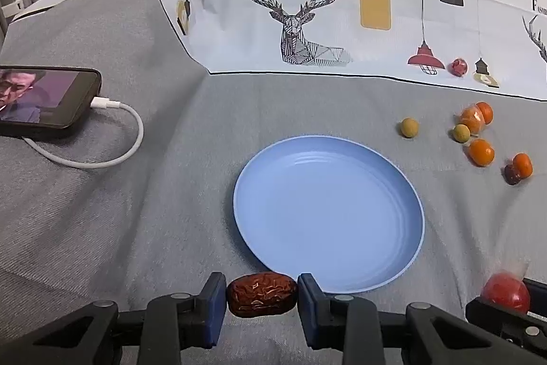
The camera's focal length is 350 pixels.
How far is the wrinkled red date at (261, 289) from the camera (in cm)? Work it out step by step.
Actual span ≈ 1.7 cm
Opposite edges: (260, 273), (263, 315)
Apparent span = √((263 - 260)² + (315 - 273)²) = 42 px
Distance = focal length · actual span / apparent span = 350 · 1.7 / 42 = 14.2 cm
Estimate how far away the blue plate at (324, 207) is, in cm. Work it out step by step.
Actual span ≈ 20.0 cm
Opposite edges: (239, 176), (419, 249)
Apparent span = √((419 - 239)² + (249 - 176)²) = 194 px
Distance = focal length · actual span / apparent span = 350 · 20.0 / 194 = 36.1 cm
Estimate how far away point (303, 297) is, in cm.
12.4
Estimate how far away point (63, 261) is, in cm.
19.3
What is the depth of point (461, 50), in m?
0.583
